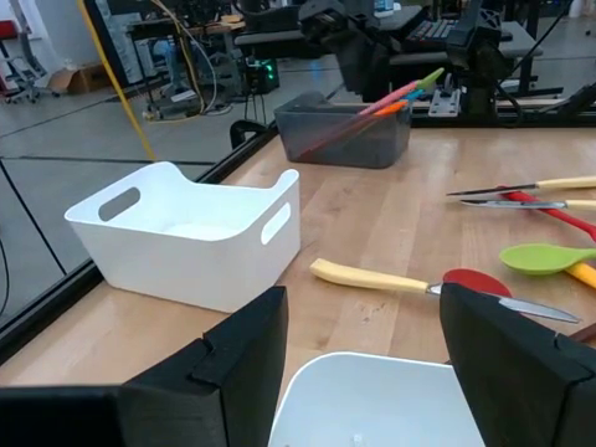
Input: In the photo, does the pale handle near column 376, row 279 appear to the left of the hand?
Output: No.
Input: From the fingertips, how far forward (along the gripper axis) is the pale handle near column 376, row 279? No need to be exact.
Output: 0.21 m.
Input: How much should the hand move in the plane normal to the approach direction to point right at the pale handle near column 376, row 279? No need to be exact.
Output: Right by 0.03 m / down by 0.10 m.
